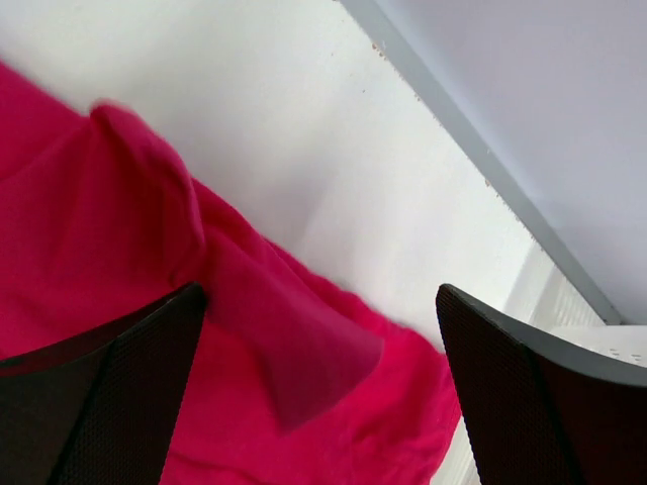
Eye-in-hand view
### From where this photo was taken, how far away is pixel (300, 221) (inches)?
8.2 inches

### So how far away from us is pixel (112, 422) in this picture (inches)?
3.4 inches

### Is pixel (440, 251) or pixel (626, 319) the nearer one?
pixel (440, 251)

